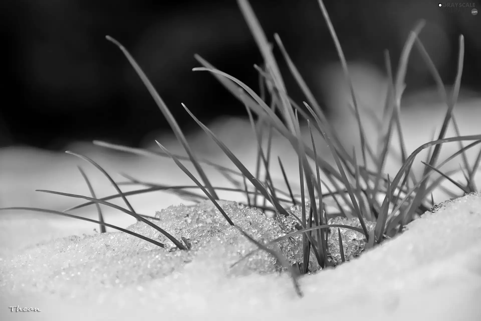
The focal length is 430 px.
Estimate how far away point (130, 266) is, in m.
0.10
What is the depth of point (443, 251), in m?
0.08
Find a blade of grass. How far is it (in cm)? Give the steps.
Location: (448, 112)
Opposite edges: (408, 219), (459, 36)
Size in the image = √((459 − 408)² + (219 − 36)²) = 190 px
Actual size ≈ 4.8 cm
Distance = focal length × actual size / size in the image = 430 × 4.8 / 190 = 10.9 cm
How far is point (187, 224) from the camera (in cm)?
11.1
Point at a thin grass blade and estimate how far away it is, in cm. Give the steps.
Location: (196, 182)
Opposite edges: (156, 140), (233, 224)
Size in the image = √((233 − 156)² + (224 − 140)²) = 114 px
Actual size ≈ 2.8 cm
Distance = focal length × actual size / size in the image = 430 × 2.8 / 114 = 10.6 cm
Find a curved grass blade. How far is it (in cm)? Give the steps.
Location: (163, 189)
Opposite edges: (65, 210), (288, 201)
Size in the image = √((288 − 65)² + (210 − 201)²) = 223 px
Actual size ≈ 6.0 cm
Distance = focal length × actual size / size in the image = 430 × 6.0 / 223 = 11.6 cm
